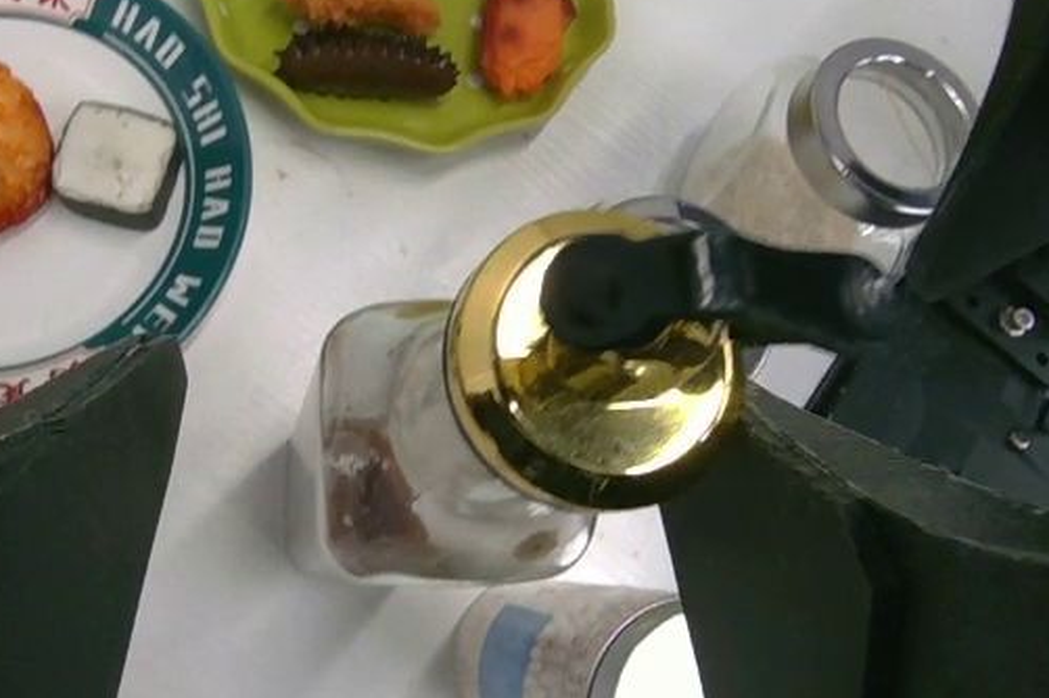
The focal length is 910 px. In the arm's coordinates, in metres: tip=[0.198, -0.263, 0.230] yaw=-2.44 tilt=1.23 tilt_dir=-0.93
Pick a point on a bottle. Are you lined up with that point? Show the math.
Bottle: pixel (479, 433)
Spot straight below the gripper: (405, 356)
Offset right in the picture ~ 0.001 m
Offset up in the picture ~ -0.019 m
Picture right, in the arm's axes = (cos(yaw), sin(yaw)) = (cos(-2.44), sin(-2.44)) = (-0.764, -0.645)
Picture up, in the arm's axes = (-sin(yaw), cos(yaw)) = (0.645, -0.764)
Move = offset right * picture right + offset up * picture up = 0.001 * (-0.764, -0.645) + (-0.019) * (0.645, -0.764) = (-0.013, 0.014) m
Target = tip + move = (0.198, -0.263) + (-0.013, 0.014) = (0.185, -0.249) m
Distance to move = sqrt((-0.013)**2 + 0.014**2) = 0.019 m
Lined up (within 0.02 m)? 0.019 < 0.02, so yes
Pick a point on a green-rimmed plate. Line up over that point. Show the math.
Green-rimmed plate: pixel (74, 283)
Spot straight below the gripper: (405, 356)
Offset right in the picture ~ -0.095 m
Offset up in the picture ~ 0.071 m
Picture right, in the arm's axes = (cos(yaw), sin(yaw)) = (cos(-2.44), sin(-2.44)) = (-0.764, -0.645)
Picture up, in the arm's axes = (-sin(yaw), cos(yaw)) = (0.645, -0.764)
Move = offset right * picture right + offset up * picture up = -0.095 * (-0.764, -0.645) + 0.071 * (0.645, -0.764) = (0.118, 0.007) m
Target = tip + move = (0.198, -0.263) + (0.118, 0.007) = (0.316, -0.256) m
Distance to move = sqrt(0.118**2 + 0.007**2) = 0.118 m
Already lined up (within 0.02 m)? 0.118 >= 0.02, so no
